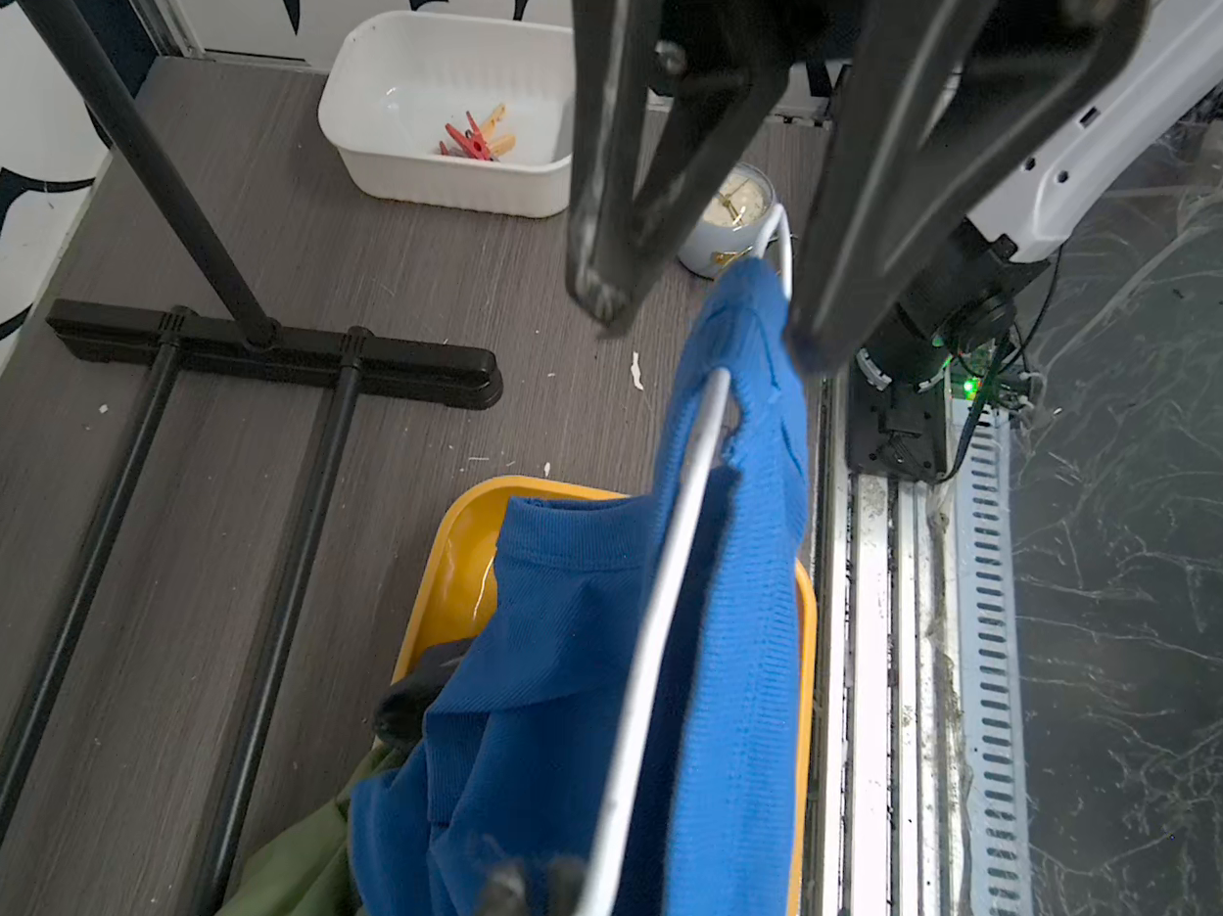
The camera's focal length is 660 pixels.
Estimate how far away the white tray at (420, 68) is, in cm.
62.5
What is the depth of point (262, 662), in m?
0.450
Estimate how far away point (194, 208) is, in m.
0.420
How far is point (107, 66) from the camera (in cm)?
34.0
